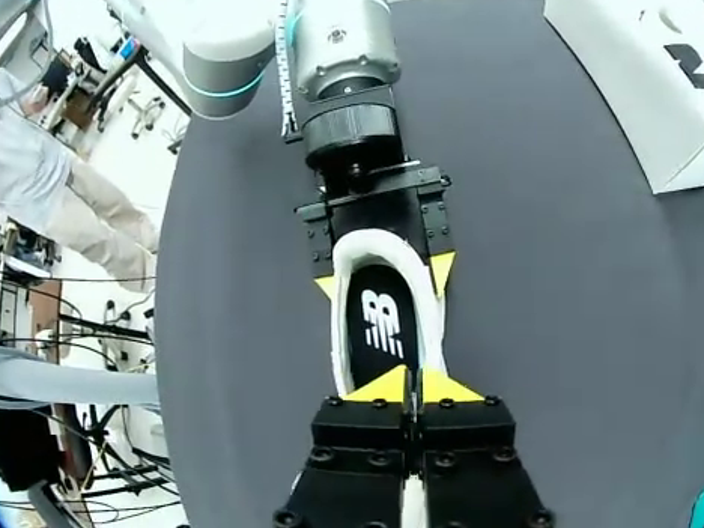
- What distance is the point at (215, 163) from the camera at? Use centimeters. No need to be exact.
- 44 centimeters.
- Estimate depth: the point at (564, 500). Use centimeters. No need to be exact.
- 19 centimeters.
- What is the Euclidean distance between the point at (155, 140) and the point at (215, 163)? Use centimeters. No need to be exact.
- 220 centimeters.
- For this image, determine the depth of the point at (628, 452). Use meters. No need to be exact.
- 0.18 meters.
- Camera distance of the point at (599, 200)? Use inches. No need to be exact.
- 10 inches.
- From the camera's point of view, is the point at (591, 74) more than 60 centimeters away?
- No.
